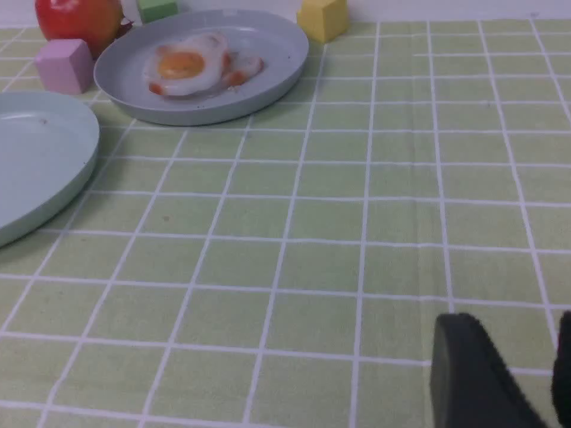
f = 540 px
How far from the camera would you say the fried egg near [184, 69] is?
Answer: around 46.5 centimeters
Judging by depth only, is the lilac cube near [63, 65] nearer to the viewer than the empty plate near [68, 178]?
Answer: no
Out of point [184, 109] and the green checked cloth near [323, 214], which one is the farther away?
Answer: point [184, 109]
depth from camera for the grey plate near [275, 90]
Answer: around 43.0 centimeters
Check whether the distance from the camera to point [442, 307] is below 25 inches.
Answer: yes
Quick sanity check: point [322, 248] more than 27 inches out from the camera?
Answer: no
